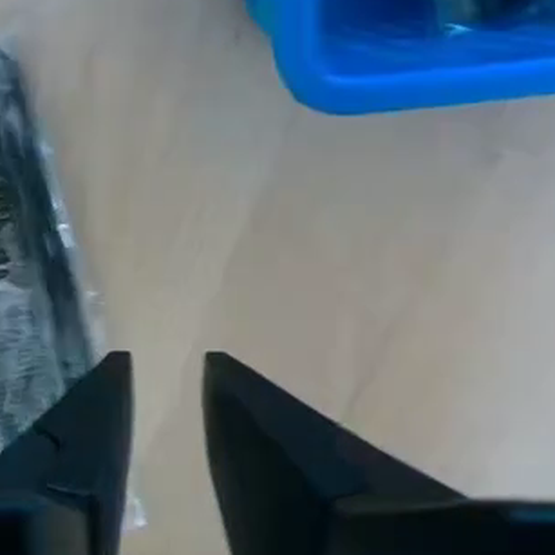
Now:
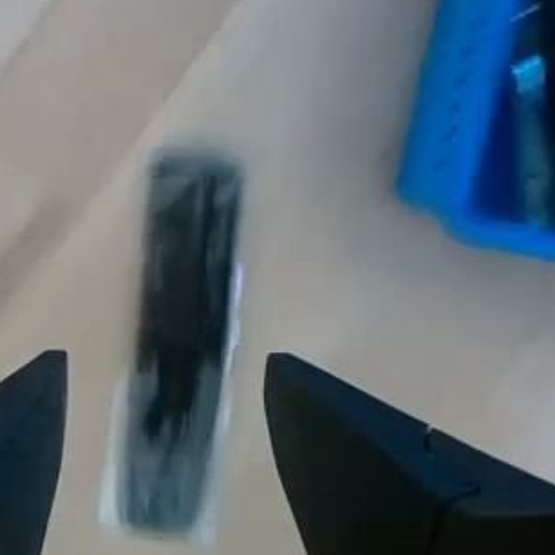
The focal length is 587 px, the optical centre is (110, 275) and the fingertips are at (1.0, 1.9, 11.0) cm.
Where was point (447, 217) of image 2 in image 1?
[288, 78]
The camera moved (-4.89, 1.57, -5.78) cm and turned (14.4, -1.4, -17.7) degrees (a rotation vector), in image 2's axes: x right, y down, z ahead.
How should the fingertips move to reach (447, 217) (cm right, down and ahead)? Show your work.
In image 1: (288, 78)
Lens distortion: small
Without the rotation = (288, 78) rotated by (-14.4, 1.4, 17.7) degrees = (324, 292)
Disparity in x = 324 - 447 = -123 px
Pixels from centre = 324 - 110 = 214 px
Depth = (focal length * move right - pixels from centre * move ahead) / disparity = (587 * (-4.89) - 214 * (-5.78)) / (-123) = (-2870.43 - (-1236.92)) / (-123) = -1633.51 / (-123) = 13.3 cm
Right of the camera = (x - centre x) * depth / focal length = (447 - 110) * 13.3 / 587 = 7.6 cm
Down from the camera = (y - centre y) * depth / focal length = (217 - 275) * 13.3 / 587 = -1.3 cm
From the fingertips = (right, down, depth) - fingertips = (7.6, -1.3, 13.3) - (1.0, 1.9, 11.0) = (6.6, -3.2, 2.3) cm
Would closing now pinch that exact spot? no
